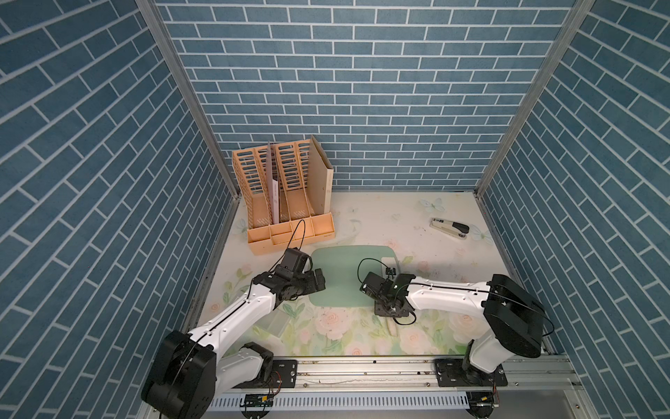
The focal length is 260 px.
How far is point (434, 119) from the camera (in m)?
0.990
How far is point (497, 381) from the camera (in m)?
0.738
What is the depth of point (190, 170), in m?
0.925
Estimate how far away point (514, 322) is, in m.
0.446
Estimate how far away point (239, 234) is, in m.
1.085
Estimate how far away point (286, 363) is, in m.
0.765
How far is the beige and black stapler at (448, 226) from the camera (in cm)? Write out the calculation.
Physical span ≈ 14.8 cm
Endpoints: (431, 220), (466, 233)
Span in pixels = sqrt((466 - 431)^2 + (233 - 220)^2) = 37 px
Depth = focal length * physical span / span in pixels = 260 * 14.8 / 37 = 104.0 cm
